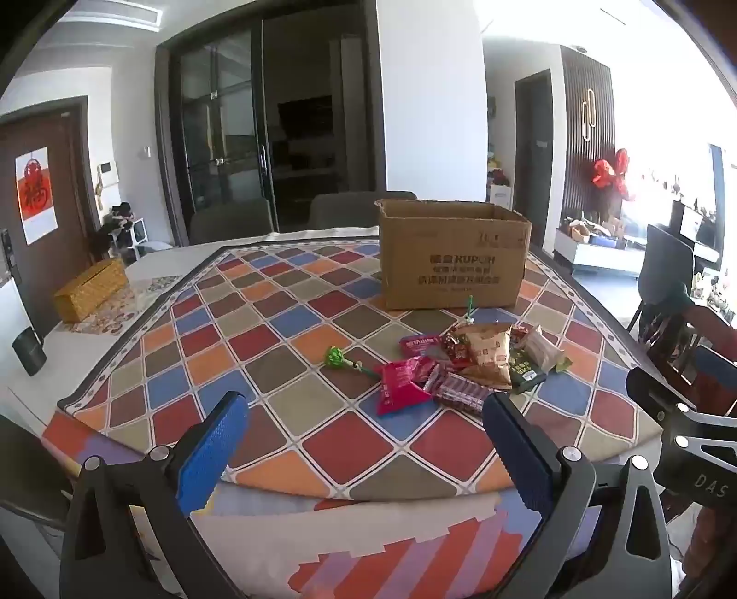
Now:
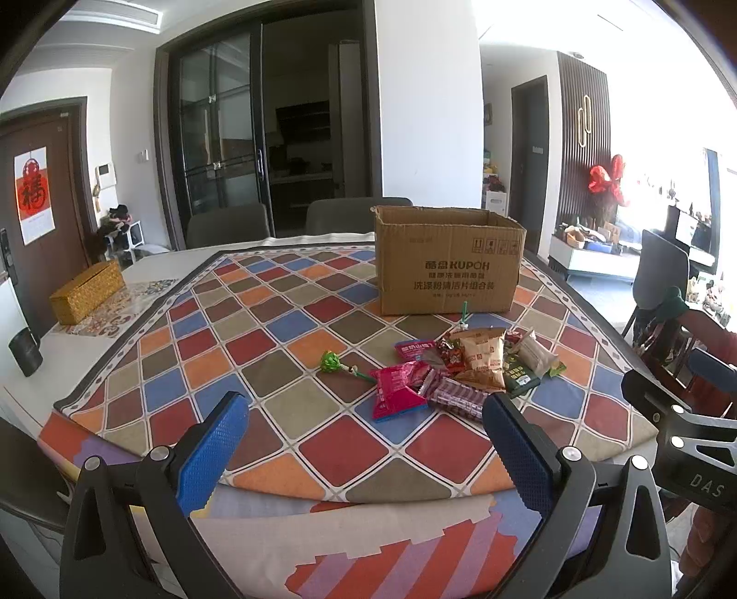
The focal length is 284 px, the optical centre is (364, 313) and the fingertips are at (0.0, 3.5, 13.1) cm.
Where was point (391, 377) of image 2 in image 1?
[395, 372]
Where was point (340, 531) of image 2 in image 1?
[343, 529]
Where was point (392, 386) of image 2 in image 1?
[396, 382]
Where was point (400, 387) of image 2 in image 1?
[405, 383]
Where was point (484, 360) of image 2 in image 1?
[490, 355]
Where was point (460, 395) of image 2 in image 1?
[466, 390]
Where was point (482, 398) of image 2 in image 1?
[487, 394]
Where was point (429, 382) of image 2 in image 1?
[434, 378]
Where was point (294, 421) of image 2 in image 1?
[298, 417]
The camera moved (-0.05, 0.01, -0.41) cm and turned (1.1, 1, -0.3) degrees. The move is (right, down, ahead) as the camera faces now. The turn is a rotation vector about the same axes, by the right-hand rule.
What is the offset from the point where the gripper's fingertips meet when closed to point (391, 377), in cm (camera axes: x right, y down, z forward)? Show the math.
Match in image 1: (395, 372)
Lens distortion: small
With the camera's turn undone = (395, 372) rotated by (-1.1, -1, 0.3) degrees = (390, 378)
Disparity in x = 390 - 391 = -1 px, too small to triangulate
Depth: about 29.3 cm
Right of the camera = (x - centre x) * depth / focal length = (391 - 364) * 29.3 / 284 = 2.8 cm
Down from the camera = (y - centre y) * depth / focal length = (377 - 313) * 29.3 / 284 = 6.6 cm
Offset = (right, down, depth) - fingertips = (2.8, 6.6, 29.3) - (0.0, 3.5, 13.1) = (2.8, 3.1, 16.2) cm
Between the fingers? no
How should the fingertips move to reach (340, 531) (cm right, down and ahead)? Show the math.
Match in image 1: (343, 529)
Lens distortion: too large to triangulate
Depth: about 17.8 cm
Right of the camera: about -2.0 cm
Down from the camera: about 17.5 cm
Offset = (right, down, depth) - fingertips = (-2.0, 17.5, 17.8) - (0.0, 3.5, 13.1) = (-2.0, 14.0, 4.7) cm
Between the fingers? no
